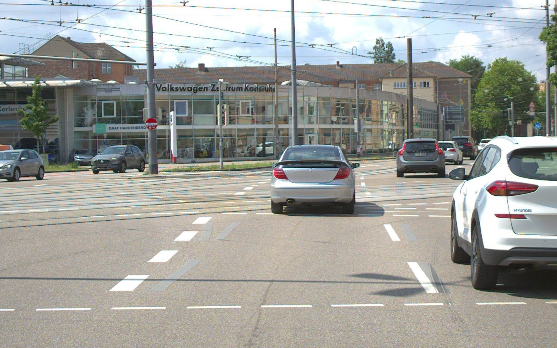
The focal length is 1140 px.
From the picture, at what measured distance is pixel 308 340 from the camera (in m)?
9.06

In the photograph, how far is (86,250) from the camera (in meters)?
16.3

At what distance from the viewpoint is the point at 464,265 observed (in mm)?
14512

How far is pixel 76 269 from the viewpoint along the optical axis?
14.2 meters

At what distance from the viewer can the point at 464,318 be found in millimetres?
10192

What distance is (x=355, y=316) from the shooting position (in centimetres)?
1032

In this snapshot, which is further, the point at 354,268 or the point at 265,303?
the point at 354,268

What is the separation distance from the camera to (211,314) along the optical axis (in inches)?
410

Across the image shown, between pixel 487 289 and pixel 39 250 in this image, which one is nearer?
pixel 487 289

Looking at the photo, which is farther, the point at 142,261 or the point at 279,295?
the point at 142,261

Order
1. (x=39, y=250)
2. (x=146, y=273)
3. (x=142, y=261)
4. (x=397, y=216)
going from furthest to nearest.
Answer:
1. (x=397, y=216)
2. (x=39, y=250)
3. (x=142, y=261)
4. (x=146, y=273)

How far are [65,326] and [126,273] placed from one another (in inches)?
157

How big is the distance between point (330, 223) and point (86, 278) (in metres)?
8.28

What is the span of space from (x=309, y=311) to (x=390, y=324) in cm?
117

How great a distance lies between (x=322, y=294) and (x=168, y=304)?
1.75 m

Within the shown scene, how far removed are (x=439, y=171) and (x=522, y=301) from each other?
30894 mm

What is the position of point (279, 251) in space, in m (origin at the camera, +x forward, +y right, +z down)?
(16.23, 0.02, 1.09)

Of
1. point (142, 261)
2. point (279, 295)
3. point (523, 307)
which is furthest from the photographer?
point (142, 261)

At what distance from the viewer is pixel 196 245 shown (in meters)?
17.0

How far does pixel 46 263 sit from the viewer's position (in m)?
14.7

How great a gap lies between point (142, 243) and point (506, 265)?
766 cm

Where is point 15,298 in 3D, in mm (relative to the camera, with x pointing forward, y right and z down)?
(11555, -2660, 1249)

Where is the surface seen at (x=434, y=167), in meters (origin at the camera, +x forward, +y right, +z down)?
(41.26, 5.64, -0.25)
